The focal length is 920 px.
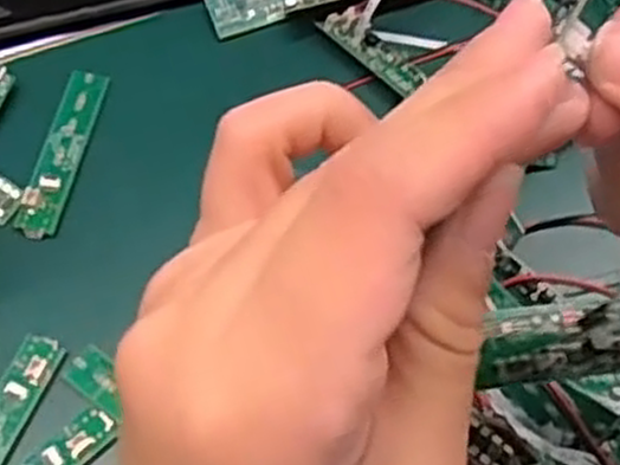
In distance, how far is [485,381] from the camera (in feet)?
0.846

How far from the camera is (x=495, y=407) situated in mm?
352

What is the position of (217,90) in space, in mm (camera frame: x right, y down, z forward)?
(-44, -67, 433)

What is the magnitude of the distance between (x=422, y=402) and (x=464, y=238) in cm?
2.7

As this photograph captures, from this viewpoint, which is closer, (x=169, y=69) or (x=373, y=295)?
(x=373, y=295)

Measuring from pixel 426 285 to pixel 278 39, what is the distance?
0.313 metres

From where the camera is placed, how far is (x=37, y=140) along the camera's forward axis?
412 millimetres

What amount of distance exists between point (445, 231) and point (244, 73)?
303 millimetres

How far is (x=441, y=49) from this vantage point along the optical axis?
439 mm

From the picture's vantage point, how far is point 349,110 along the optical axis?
0.173 metres

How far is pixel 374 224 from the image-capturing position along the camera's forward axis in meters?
0.133

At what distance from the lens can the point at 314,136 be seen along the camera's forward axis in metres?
0.173

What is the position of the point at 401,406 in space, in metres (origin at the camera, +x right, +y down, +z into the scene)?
(0.015, 0.028, 0.149)

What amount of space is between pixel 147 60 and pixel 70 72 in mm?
36

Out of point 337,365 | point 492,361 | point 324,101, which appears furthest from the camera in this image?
point 492,361

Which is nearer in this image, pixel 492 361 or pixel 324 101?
pixel 324 101

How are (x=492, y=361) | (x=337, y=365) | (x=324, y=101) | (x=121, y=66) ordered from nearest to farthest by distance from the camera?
(x=337, y=365), (x=324, y=101), (x=492, y=361), (x=121, y=66)

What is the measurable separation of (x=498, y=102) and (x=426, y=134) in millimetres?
14

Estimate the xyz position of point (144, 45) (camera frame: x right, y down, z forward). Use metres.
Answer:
(-0.078, -0.089, 0.436)

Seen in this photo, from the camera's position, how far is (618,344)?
10.27 inches

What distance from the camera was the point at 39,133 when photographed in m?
0.413

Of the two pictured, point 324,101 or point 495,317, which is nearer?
point 324,101
